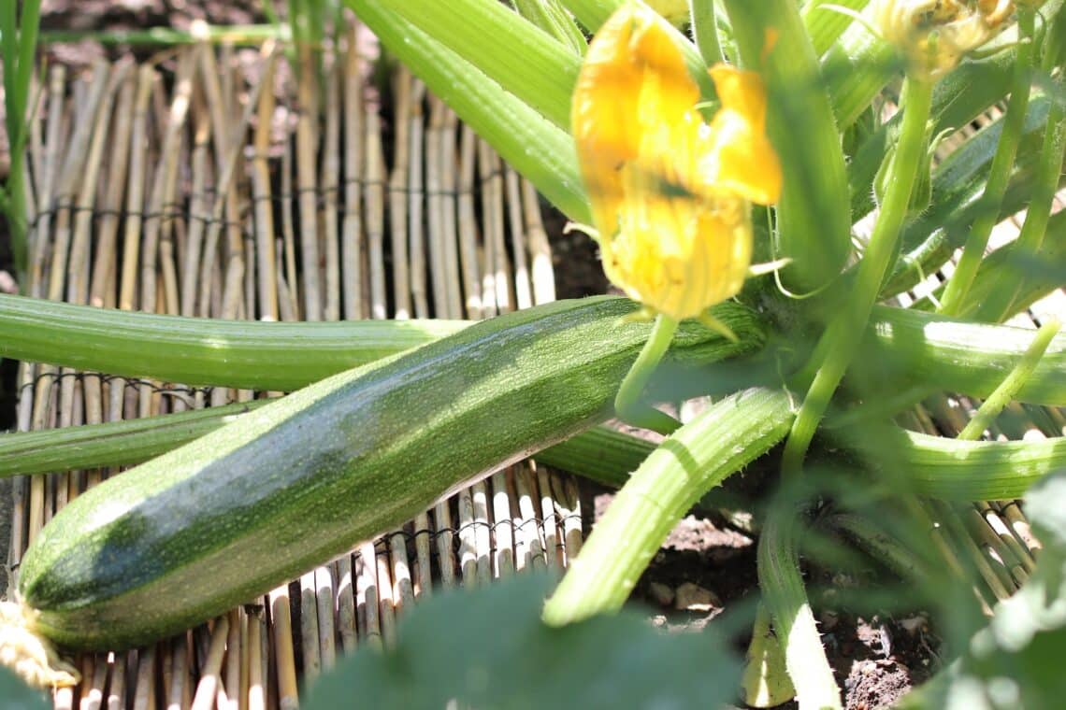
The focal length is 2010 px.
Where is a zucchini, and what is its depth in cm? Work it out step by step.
Location: (332, 467)
Edge pixels: (28, 605), (742, 307)
Size in the image = √((742 − 28)² + (605 − 307)²) = 774 px
True size ≈ 26.4 cm
Distance = focal length × true size ÷ size in the image = 2010 × 26.4 ÷ 774 = 68.6 cm
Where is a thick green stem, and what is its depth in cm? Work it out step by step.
Location: (866, 276)
Edge pixels: (792, 471), (929, 84)
Size in the image = √((929 − 792)² + (471 − 84)²) = 411 px
True size ≈ 13.5 cm
Distance = focal length × true size ÷ size in the image = 2010 × 13.5 ÷ 411 = 66.0 cm
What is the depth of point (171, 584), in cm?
67.0
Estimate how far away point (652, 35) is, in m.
0.582
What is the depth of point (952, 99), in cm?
73.6
